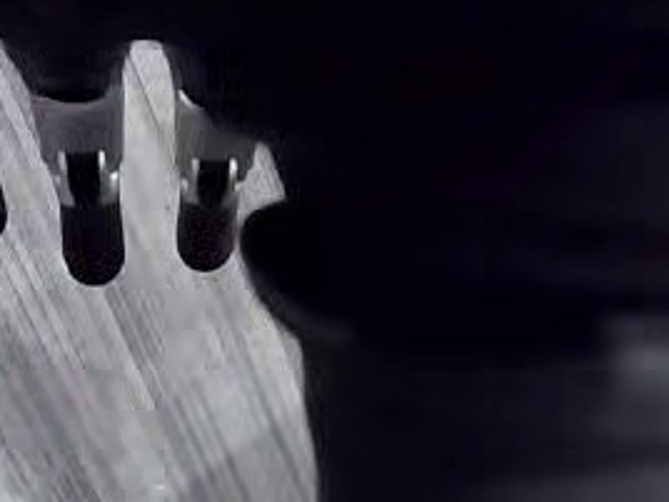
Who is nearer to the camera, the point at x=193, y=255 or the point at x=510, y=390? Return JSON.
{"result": "point at x=510, y=390"}
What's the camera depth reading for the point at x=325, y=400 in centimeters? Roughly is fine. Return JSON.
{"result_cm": 8}
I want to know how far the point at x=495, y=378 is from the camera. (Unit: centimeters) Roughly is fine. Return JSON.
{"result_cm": 7}
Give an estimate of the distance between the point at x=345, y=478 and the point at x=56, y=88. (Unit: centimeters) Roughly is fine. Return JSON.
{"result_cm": 10}
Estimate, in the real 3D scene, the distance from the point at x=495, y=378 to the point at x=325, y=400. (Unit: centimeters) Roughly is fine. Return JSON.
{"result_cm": 2}
